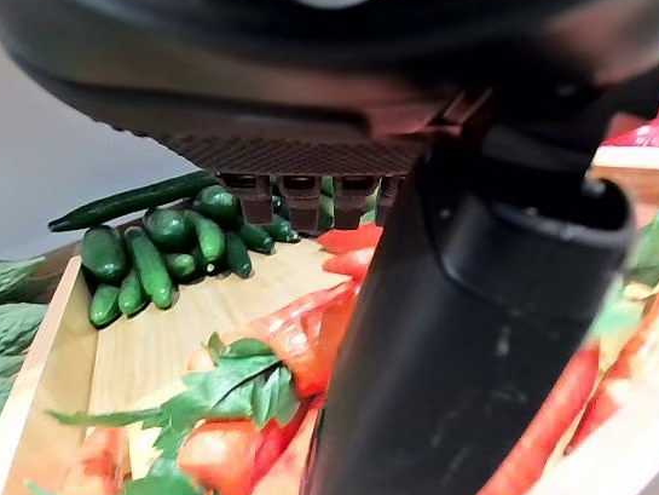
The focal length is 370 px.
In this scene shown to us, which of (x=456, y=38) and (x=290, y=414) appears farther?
(x=290, y=414)

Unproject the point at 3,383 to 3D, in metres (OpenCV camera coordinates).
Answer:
(-0.238, 0.099, 0.259)

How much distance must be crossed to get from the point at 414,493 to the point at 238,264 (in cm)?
34.4

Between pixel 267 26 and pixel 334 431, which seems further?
pixel 334 431

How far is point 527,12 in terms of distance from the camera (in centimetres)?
4.0

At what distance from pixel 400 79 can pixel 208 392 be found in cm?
14.2

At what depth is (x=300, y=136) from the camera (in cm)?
6.3

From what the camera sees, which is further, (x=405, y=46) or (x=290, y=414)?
(x=290, y=414)

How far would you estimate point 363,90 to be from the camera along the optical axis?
0.160ft

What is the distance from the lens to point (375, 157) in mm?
69

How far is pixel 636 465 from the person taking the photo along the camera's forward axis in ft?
0.255

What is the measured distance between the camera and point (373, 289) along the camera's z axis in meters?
0.062

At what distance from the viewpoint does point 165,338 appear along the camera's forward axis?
1.027 feet

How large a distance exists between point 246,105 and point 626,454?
106 mm

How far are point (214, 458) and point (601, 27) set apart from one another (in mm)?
158

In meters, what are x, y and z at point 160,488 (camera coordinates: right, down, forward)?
(-0.068, 0.097, 0.141)

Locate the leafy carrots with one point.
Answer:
(229,436)

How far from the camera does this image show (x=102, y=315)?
1.145 ft
